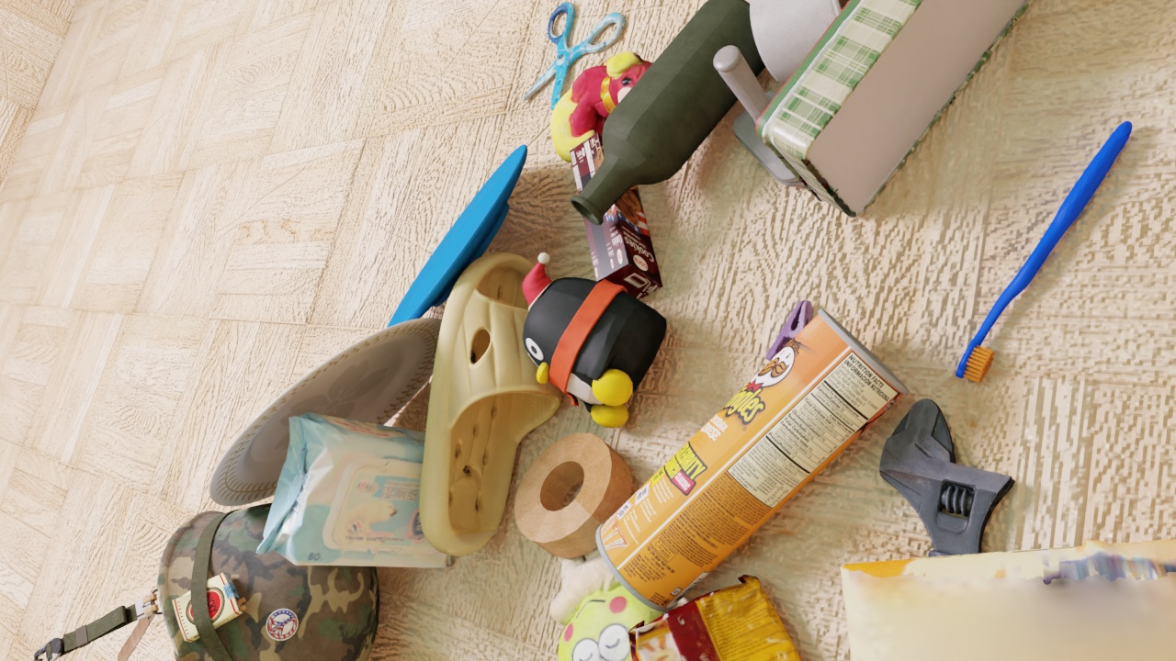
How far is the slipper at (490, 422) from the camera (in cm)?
69.5
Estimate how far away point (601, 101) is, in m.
0.740
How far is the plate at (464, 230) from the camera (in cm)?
78.9
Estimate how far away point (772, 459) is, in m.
0.522
